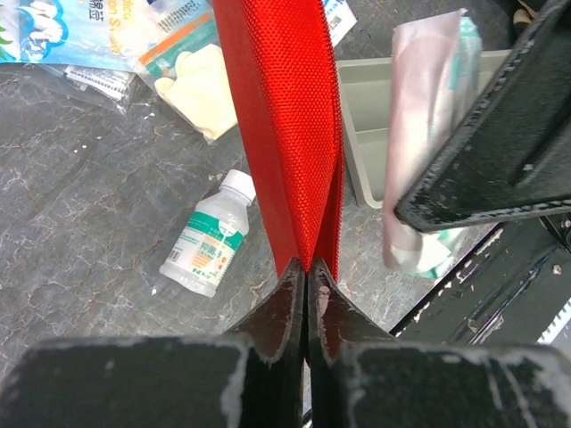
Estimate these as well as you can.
> Is point (219, 103) less than 0.5 meters out from the lens? Yes or no?
yes
> Compare point (562, 308) with point (412, 242): which one is closer to the camera?
That's point (412, 242).
> Of the two, point (66, 201) and point (448, 58), which one is farther back?
Point (66, 201) is farther.
> Determine the distance from point (412, 242) to point (66, 201).
0.289 meters
> does point (238, 283) sit further than 0.52 meters away from the lens
Yes or no?
no
